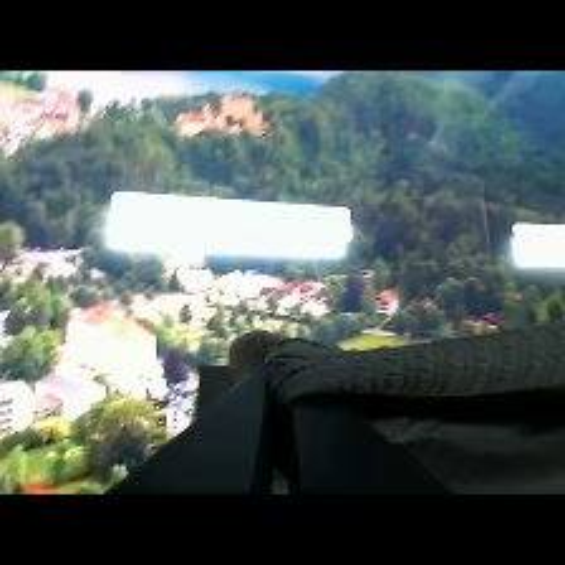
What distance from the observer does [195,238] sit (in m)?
0.46

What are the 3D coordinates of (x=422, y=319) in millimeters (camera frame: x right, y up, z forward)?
(133, -22, 508)

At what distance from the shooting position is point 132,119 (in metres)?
0.47

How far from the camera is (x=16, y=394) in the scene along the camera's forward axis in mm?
396

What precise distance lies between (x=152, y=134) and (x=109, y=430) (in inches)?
8.87

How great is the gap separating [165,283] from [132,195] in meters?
0.07

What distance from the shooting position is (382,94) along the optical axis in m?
0.55

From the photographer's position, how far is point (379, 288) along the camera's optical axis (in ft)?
1.64

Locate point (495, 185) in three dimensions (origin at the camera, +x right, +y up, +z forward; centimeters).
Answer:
(21.7, 10.0, 56.6)

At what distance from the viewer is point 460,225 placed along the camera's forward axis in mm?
541

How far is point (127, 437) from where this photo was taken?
0.41m

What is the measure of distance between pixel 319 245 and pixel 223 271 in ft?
0.28

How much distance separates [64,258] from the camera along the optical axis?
42.7 cm

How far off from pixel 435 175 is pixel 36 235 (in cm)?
34.2

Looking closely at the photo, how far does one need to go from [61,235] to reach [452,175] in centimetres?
34.5

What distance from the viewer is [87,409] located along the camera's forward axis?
0.41 meters

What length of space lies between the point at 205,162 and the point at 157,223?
6.6cm

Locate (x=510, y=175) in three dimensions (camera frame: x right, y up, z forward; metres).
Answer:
(0.234, 0.112, 0.575)
